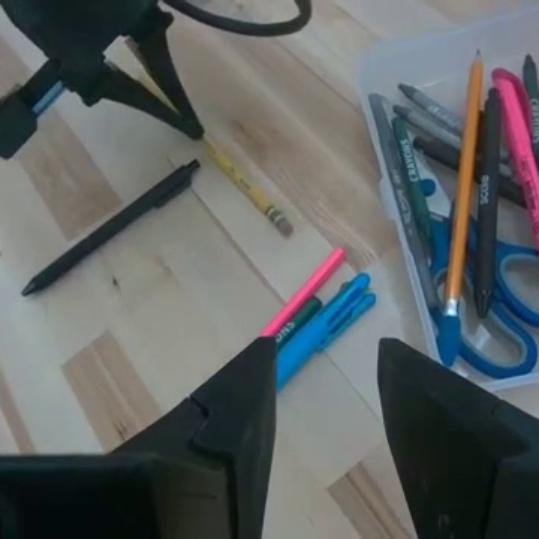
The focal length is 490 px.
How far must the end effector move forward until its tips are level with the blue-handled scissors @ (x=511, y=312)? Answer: ~135 millimetres.
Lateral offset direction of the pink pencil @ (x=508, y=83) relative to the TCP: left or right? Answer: Right.
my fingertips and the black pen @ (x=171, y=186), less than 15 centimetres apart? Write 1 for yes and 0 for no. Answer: 0
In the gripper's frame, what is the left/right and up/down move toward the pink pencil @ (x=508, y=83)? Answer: Right 128 millimetres and up 60 millimetres.
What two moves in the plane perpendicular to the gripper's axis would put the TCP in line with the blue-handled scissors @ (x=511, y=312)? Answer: Right 109 millimetres and down 53 millimetres.
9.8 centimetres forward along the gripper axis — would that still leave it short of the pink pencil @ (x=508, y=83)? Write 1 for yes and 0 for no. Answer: 1
